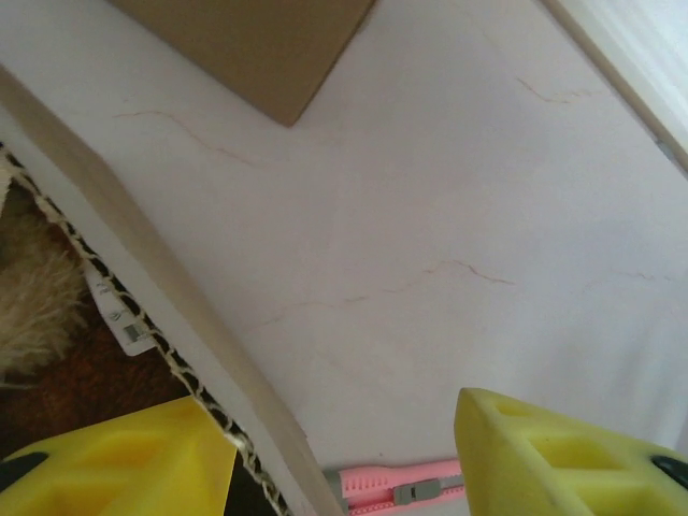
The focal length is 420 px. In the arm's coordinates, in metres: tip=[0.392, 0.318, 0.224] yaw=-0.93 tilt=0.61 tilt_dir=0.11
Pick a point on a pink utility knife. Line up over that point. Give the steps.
Pink utility knife: pixel (371, 489)
Spot straight below the gripper: (245, 322)
Offset right in the picture ≈ 0.088 m
Offset up in the picture ≈ -0.119 m
Picture right, in the arm's axes = (cos(yaw), sin(yaw)) = (cos(-0.93), sin(-0.93)) = (0.598, -0.802)
Picture up, in the arm's axes = (-sin(yaw), cos(yaw)) = (0.802, 0.598)
Move = offset right × picture right + offset up × picture up = 0.088 × (0.598, -0.802) + (-0.119) × (0.802, 0.598) = (-0.043, -0.142) m
Target = tip + move = (0.392, 0.318) + (-0.043, -0.142) = (0.349, 0.176) m
Length of the move = √((-0.043)² + (-0.142)²) = 0.148 m
Already lined up (within 0.02 m)? 0.148 ≥ 0.02, so no
